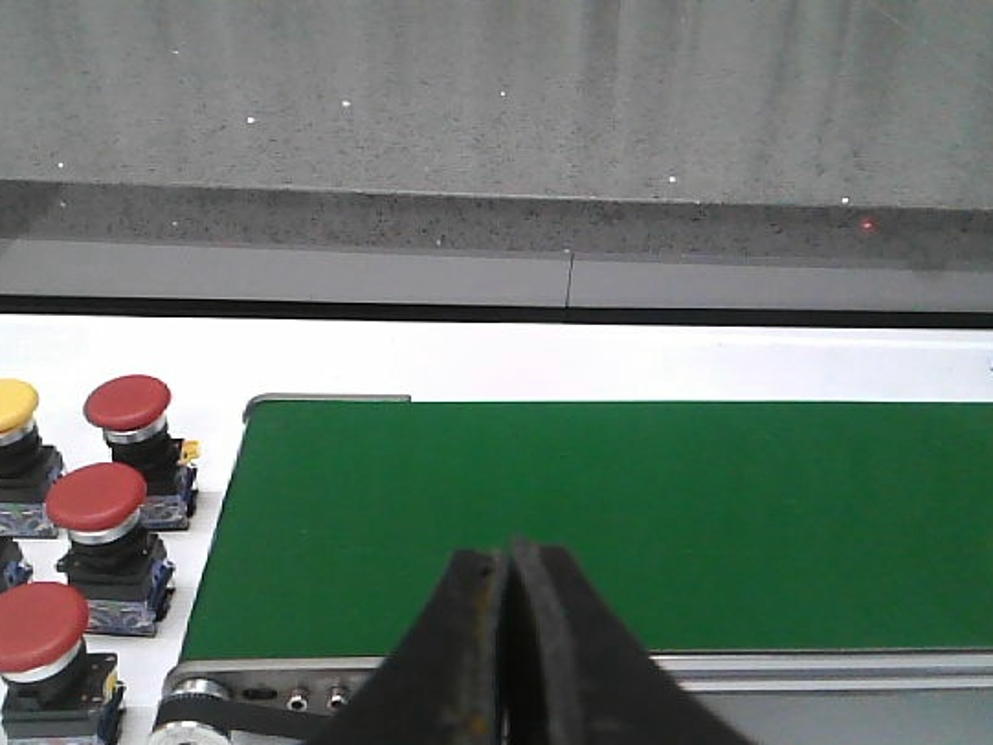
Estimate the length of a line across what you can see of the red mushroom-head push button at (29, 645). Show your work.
True size ≈ 3.6 cm
Opposite edges: (29, 584), (29, 681)
Size in the image = 681 - 584 = 97 px
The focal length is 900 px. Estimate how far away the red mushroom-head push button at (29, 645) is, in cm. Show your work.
Distance from the camera = focal length * true size / size in the image = 900 * 3.6 / 97 = 33.4 cm
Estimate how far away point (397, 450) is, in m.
0.409
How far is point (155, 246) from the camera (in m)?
0.586
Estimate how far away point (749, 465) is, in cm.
41.0
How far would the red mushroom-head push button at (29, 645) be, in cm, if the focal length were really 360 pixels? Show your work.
Distance from the camera = focal length * true size / size in the image = 360 * 3.6 / 97 = 13.4 cm
